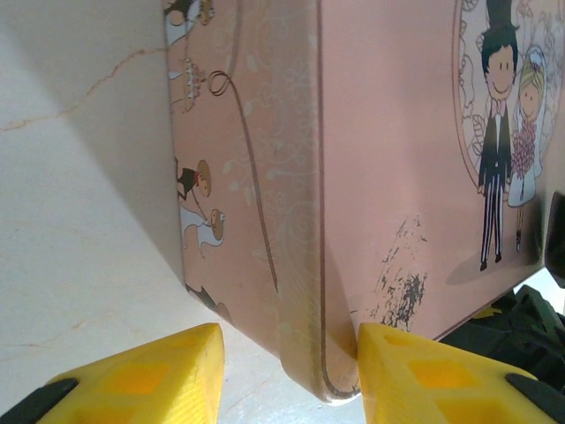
<question>depth of the spot at pixel (367, 400)
I need it in mm. Roughly is fine. Just the number.</question>
<answer>84</answer>
<question>how far between the spot at pixel (367, 400) and the spot at pixel (503, 191)
I need it in mm. Roughly is fine. Just the number.</question>
<answer>118</answer>
<question>i need the depth for the spot at pixel (503, 191)
I need it in mm. Roughly is fine. Just the number.</question>
<answer>153</answer>
<question>Please verify whether the lens is less than 40 mm from the spot at pixel (371, 349).</question>
<answer>no</answer>
